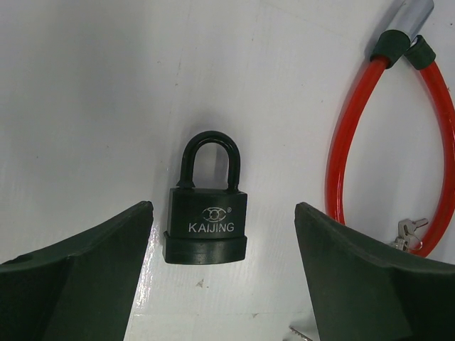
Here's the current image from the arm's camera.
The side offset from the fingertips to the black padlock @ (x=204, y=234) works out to 0.5 inches to the left.
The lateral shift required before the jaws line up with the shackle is 0.3 inches to the left.
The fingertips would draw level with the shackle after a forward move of 2.2 inches.
